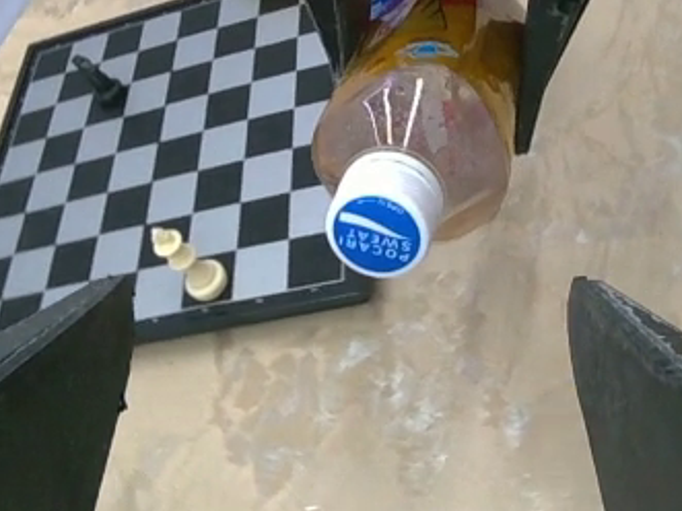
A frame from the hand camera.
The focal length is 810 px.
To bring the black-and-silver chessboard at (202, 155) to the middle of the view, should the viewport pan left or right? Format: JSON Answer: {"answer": "left"}
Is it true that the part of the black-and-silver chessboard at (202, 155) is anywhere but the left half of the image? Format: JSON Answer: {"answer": "no"}
